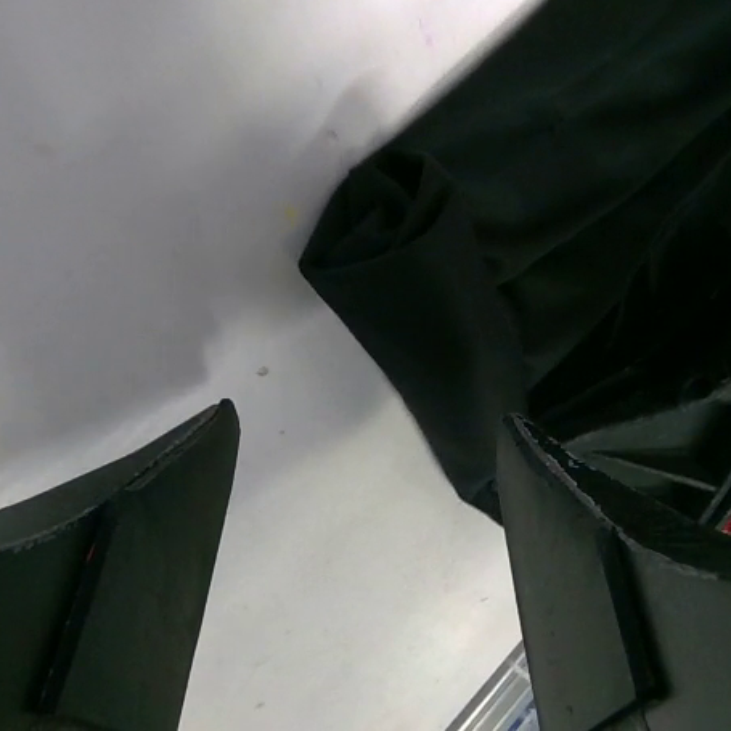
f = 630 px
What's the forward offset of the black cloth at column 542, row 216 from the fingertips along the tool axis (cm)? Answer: around 8.3 cm
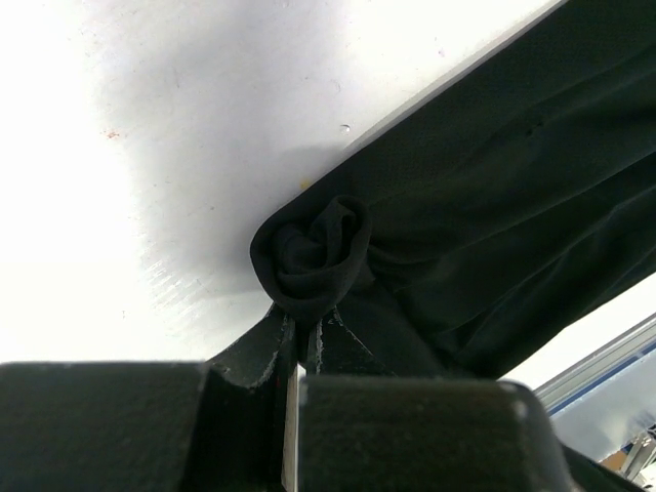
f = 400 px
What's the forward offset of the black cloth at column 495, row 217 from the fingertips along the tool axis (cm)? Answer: around 3.2 cm
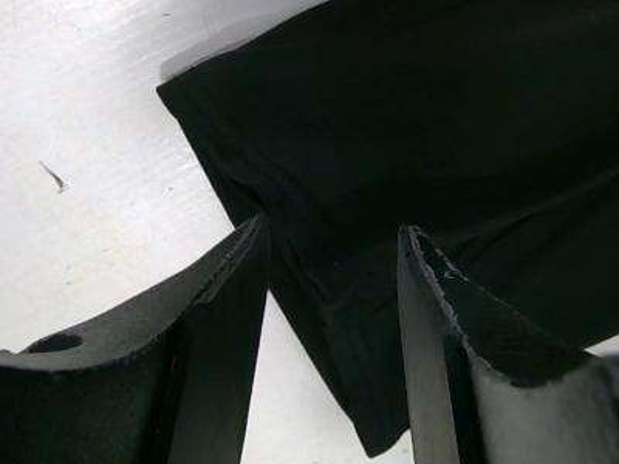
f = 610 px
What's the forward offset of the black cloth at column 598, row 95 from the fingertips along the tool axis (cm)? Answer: around 9.7 cm
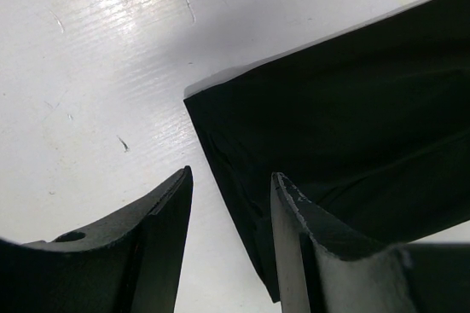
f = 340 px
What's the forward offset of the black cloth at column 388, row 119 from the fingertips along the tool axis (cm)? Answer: around 9.5 cm
